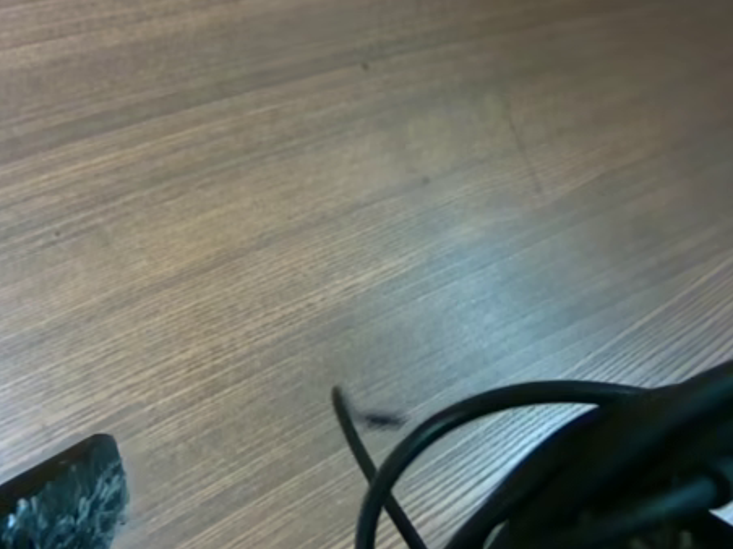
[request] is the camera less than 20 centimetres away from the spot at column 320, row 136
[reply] no
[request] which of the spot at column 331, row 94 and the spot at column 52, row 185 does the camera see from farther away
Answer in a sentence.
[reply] That would be the spot at column 331, row 94.
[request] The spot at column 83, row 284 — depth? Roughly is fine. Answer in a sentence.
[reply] Its depth is about 29 centimetres.
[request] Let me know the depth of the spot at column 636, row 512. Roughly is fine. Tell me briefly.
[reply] 8 centimetres, roughly.
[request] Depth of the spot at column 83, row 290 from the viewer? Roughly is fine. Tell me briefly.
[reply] Depth: 29 centimetres.
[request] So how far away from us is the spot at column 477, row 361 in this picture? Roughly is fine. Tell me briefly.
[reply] Estimated at 37 centimetres.
